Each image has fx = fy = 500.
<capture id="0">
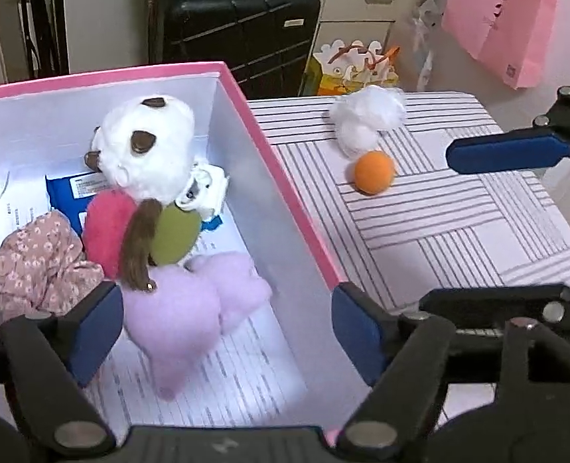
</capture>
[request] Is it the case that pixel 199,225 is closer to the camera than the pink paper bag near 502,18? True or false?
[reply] True
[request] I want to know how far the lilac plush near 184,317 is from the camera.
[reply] Roughly 32.3 centimetres
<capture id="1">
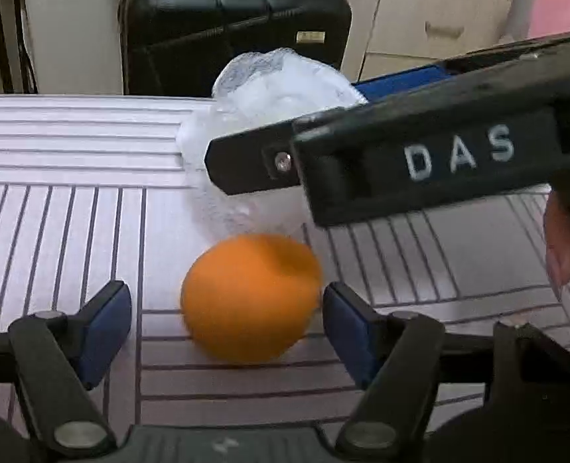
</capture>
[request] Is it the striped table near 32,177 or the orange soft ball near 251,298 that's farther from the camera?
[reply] The striped table
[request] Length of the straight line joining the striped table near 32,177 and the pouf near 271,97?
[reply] Roughly 11.1 centimetres
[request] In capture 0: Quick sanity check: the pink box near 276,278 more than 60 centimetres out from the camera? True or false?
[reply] False
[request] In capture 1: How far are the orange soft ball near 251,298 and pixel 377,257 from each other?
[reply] Roughly 8.0 centimetres
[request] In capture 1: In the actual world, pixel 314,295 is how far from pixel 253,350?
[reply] Roughly 2.5 centimetres
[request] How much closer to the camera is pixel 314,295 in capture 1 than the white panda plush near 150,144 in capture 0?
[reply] 16.3 centimetres
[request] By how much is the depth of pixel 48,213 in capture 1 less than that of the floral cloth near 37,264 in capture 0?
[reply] 10.6 centimetres
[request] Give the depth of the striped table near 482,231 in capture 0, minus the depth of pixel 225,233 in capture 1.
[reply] 29.0 centimetres
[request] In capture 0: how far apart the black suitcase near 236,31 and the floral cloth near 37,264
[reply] Roughly 77.9 centimetres
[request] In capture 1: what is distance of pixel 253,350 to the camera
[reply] Roughly 14.7 centimetres
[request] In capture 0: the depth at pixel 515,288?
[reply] Roughly 15.2 centimetres
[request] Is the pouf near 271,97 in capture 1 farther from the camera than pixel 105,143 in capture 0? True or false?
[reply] False
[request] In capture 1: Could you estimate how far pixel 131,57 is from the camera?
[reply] Roughly 67.7 centimetres
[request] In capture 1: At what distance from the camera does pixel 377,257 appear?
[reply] Roughly 20.4 centimetres
